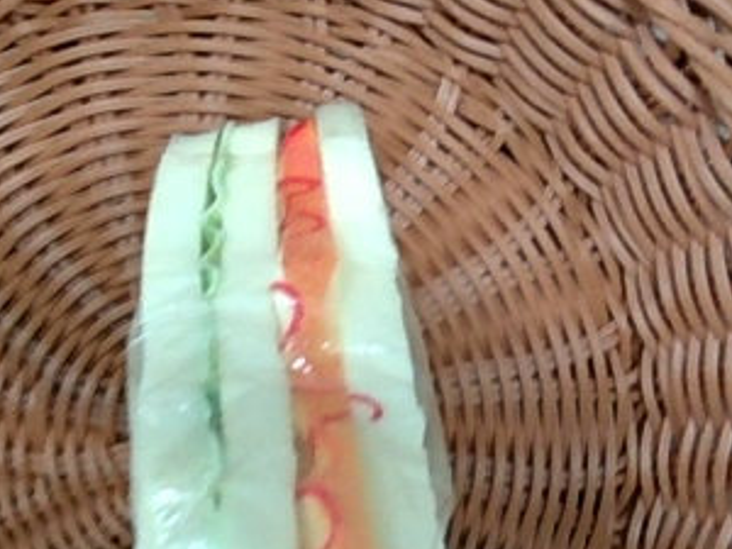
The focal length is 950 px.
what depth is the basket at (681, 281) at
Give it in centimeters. 21.8cm
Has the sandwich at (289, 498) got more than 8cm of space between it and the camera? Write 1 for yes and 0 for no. 1
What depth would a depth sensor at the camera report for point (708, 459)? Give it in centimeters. 21.8cm
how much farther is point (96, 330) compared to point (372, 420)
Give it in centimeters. 7.9cm
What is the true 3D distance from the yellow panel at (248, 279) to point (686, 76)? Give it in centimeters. yellow panel not visible
